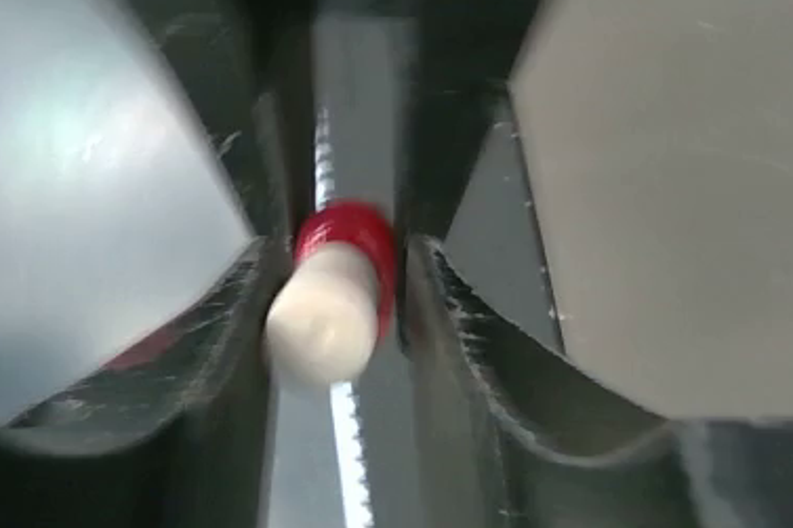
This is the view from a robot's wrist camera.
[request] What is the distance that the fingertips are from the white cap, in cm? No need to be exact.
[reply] 3
